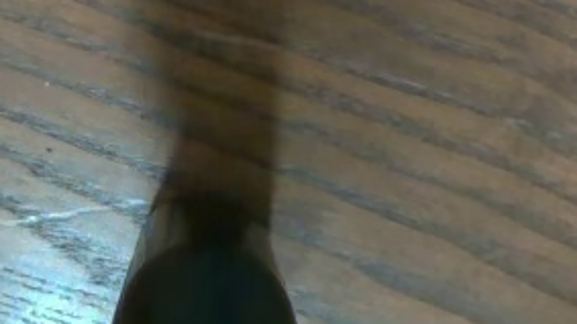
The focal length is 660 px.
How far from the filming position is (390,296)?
0.177m

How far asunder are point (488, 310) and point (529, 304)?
0.011 metres

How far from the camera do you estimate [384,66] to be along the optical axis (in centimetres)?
16.7

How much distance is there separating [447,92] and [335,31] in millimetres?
31

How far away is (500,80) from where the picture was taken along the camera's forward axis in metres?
0.172

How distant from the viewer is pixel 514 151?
17.5cm

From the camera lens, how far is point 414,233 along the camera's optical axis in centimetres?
17.5

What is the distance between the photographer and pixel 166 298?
0.360 feet

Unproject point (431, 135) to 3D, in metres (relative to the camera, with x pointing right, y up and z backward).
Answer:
(0.034, 0.006, -0.172)

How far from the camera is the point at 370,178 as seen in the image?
0.562 ft

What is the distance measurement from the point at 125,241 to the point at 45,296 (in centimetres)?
2.6

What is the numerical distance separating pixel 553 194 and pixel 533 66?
33mm

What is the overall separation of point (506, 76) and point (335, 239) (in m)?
0.057

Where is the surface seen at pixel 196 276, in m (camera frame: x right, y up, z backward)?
(-0.016, -0.020, -0.116)

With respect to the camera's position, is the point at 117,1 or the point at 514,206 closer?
the point at 117,1

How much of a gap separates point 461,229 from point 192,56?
0.081m

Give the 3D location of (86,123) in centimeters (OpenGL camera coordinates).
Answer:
(-5.0, 1.0, -15.9)

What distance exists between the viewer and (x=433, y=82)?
17.0cm

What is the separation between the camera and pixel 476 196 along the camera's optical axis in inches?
6.93
